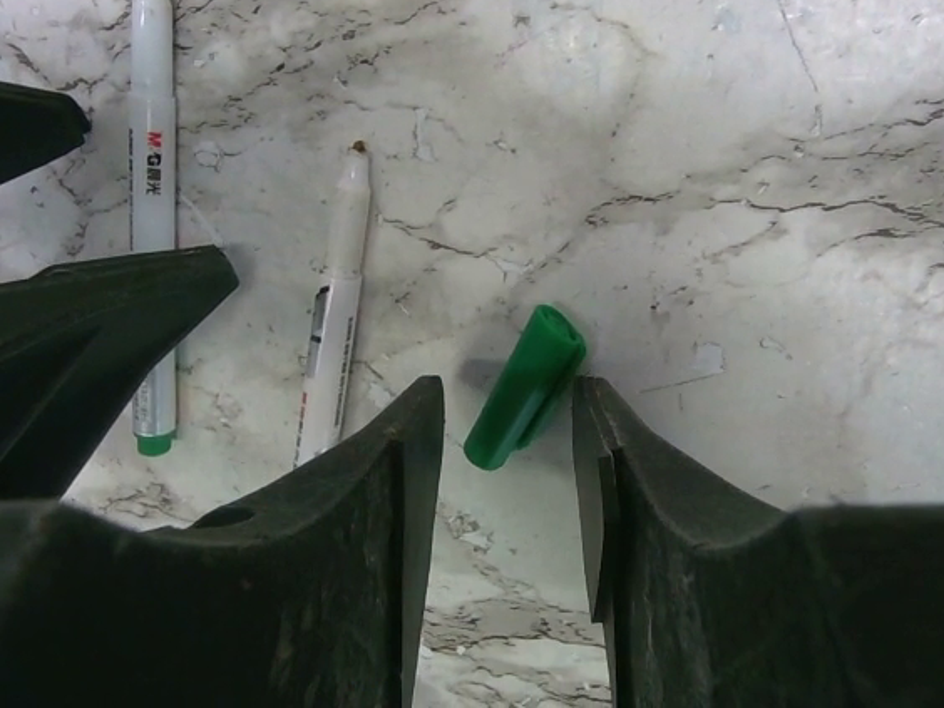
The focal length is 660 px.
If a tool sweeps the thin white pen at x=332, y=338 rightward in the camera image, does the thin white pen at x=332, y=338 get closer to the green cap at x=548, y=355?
Yes

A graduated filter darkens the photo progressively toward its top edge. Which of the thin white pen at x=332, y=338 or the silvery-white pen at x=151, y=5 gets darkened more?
The silvery-white pen

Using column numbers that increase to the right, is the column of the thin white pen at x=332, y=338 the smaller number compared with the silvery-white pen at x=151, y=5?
No

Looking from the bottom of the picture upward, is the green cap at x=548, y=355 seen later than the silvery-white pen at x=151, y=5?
No

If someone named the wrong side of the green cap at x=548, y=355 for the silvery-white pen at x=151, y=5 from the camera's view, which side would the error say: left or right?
Right

